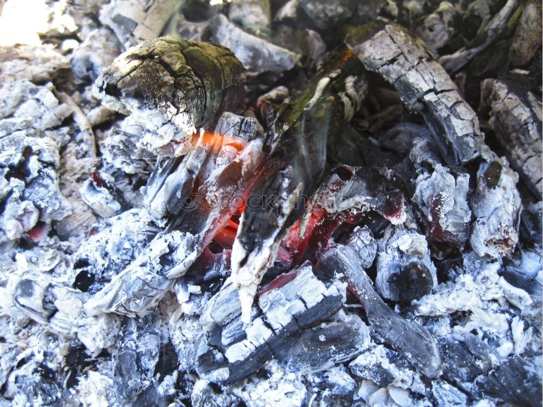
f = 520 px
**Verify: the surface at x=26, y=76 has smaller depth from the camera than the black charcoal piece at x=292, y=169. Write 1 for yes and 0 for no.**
0

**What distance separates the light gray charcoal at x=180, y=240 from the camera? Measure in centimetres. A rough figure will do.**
30 cm

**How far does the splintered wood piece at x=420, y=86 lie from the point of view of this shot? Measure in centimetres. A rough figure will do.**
32 cm

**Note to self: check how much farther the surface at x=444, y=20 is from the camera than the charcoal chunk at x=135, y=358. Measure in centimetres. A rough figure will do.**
7 cm

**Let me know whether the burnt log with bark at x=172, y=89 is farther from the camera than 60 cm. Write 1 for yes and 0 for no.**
0

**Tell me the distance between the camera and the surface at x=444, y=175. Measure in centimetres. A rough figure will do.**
30 cm

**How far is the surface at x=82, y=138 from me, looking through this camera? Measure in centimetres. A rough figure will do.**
36 cm

